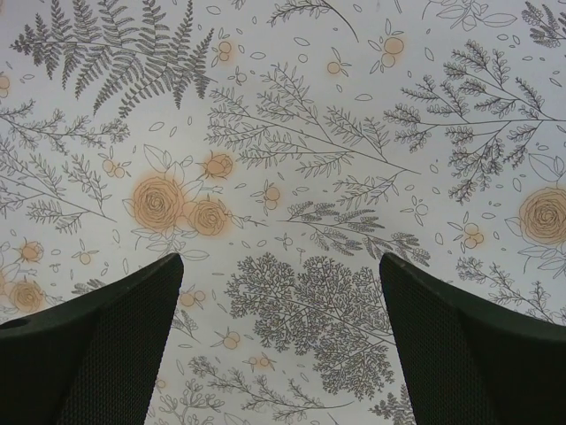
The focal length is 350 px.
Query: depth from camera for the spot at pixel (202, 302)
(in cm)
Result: 27.0
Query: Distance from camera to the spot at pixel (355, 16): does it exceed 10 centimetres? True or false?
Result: True.
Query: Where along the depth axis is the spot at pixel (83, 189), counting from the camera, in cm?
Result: 27.0
